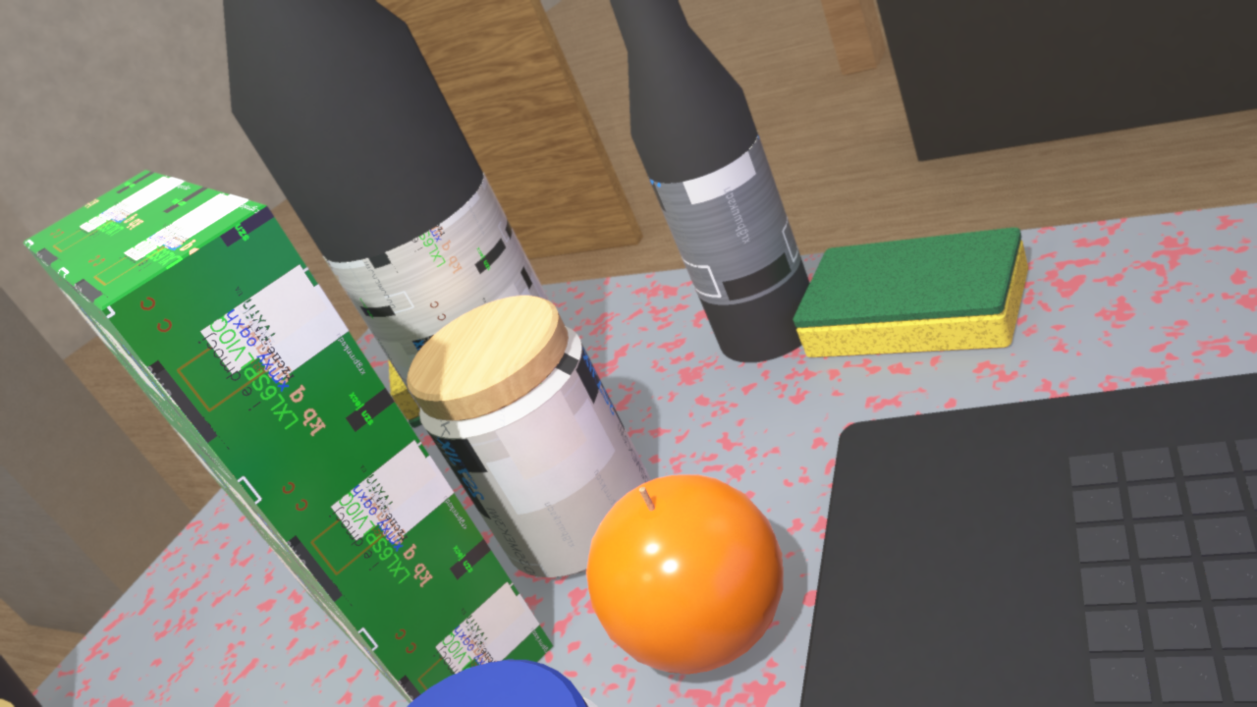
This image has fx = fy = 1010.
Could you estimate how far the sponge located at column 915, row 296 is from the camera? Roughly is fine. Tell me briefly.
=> 502 millimetres, roughly.
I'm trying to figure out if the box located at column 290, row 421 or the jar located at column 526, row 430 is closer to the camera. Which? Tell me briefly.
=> The box is nearer.
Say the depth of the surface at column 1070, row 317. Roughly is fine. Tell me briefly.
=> That's 486 millimetres.
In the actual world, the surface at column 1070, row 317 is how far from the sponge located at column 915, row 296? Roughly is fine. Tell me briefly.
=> Looks like 73 millimetres.
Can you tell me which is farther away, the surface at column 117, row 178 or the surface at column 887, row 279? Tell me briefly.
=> The surface at column 117, row 178 is further away.
